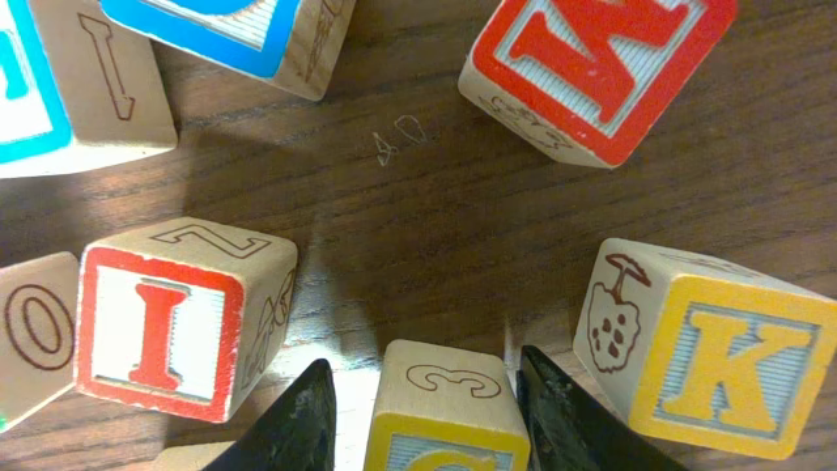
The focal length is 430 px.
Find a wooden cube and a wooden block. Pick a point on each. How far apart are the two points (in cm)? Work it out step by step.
Wooden cube: pixel (85, 115), depth ≈ 7.3 cm
Wooden block: pixel (446, 416), depth ≈ 7.7 cm
Difference across the image ≈ 8.3 cm
Depth difference = 7.7 - 7.3 = 0.4 cm
Straight-line distance = √(difference across the image² + depth difference²) = √(8.3² + 0.4²) = 8.3 cm
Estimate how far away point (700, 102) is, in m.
0.094
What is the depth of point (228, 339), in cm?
7.5
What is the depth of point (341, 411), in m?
0.110
